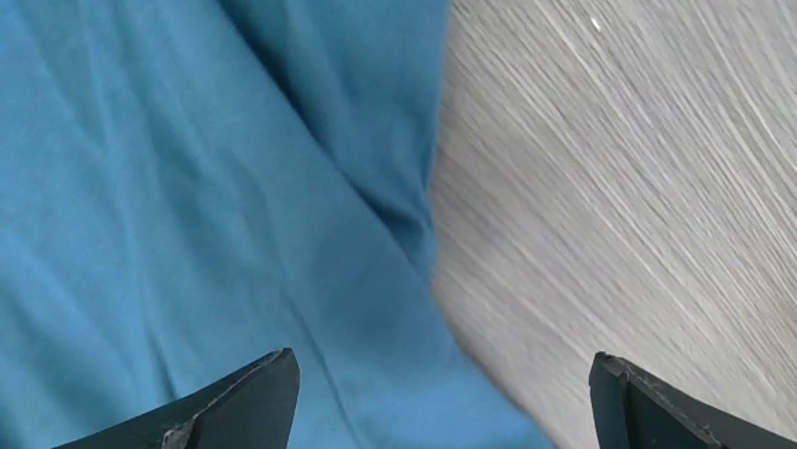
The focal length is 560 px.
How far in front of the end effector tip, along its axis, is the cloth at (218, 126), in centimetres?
6

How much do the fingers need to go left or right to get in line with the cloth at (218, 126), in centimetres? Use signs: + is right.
-7

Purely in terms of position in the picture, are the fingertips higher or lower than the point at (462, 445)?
higher

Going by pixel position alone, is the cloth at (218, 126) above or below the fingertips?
above

